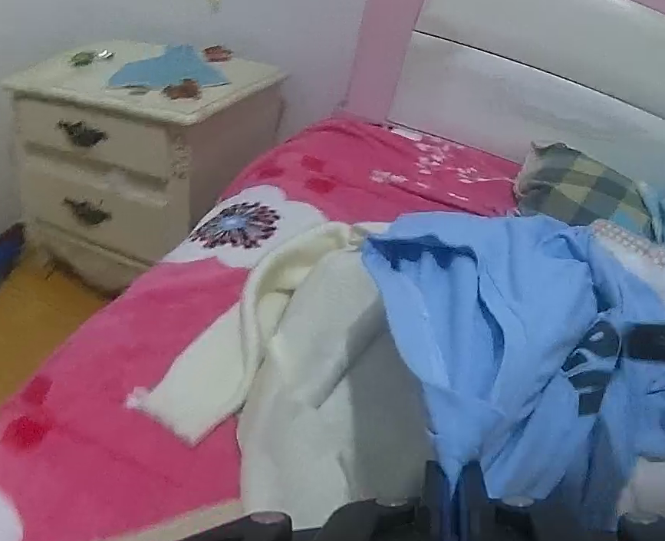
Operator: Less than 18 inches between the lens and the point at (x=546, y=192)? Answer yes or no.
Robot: no
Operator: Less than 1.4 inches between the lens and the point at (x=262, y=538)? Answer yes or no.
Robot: no
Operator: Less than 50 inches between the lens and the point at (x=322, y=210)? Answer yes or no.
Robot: yes
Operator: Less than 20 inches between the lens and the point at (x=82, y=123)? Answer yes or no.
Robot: no
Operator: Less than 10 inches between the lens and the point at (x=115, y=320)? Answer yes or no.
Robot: no
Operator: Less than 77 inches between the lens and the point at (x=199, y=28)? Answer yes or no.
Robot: yes
